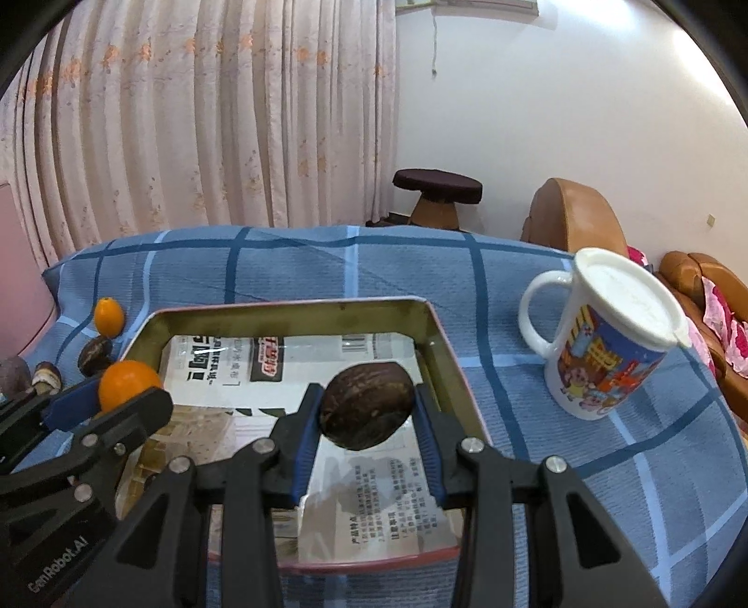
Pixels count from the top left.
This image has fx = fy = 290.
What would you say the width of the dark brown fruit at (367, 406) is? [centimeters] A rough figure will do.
4 centimeters
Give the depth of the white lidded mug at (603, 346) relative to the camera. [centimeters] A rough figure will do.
12 centimeters
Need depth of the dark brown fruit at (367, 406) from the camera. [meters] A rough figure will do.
0.10 meters
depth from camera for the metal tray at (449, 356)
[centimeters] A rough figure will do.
15 centimeters
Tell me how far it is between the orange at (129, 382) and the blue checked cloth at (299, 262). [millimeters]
162 millimeters
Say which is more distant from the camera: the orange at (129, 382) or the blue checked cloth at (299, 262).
the blue checked cloth
